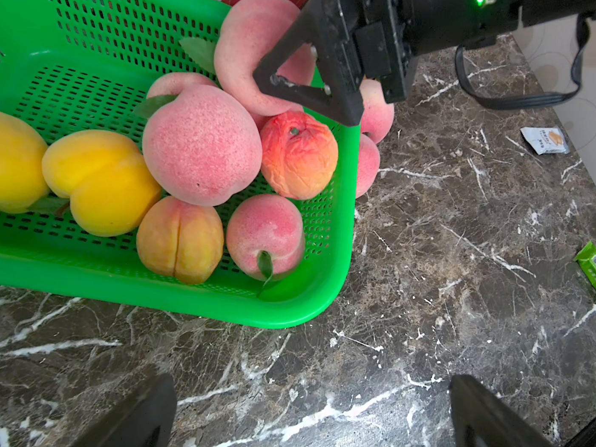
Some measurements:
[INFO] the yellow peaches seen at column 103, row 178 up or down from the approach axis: up
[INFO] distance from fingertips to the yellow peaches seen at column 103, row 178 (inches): 8.5
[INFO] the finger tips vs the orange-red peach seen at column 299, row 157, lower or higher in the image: lower
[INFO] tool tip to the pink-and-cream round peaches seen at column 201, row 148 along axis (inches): 5.0
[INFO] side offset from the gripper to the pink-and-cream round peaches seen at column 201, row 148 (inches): 2.8 to the left
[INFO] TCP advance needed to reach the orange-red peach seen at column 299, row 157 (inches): 6.9
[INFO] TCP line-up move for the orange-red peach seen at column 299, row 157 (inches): 0.4 to the left and 1.1 up
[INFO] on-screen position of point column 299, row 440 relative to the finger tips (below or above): below
